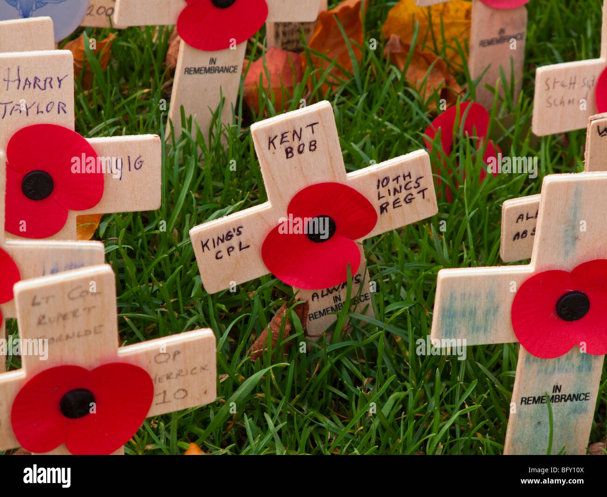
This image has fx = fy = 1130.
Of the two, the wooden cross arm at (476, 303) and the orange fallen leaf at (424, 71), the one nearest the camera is the wooden cross arm.
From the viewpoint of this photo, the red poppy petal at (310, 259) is 30.0 centimeters away.
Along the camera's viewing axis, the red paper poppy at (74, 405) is 25.5 centimeters out.
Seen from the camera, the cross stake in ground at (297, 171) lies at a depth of 28.8 centimeters.
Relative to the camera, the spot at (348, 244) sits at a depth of 30.2 centimeters.
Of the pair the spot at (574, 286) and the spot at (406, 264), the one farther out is the spot at (406, 264).
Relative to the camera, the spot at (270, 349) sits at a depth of 29.7 centimeters.
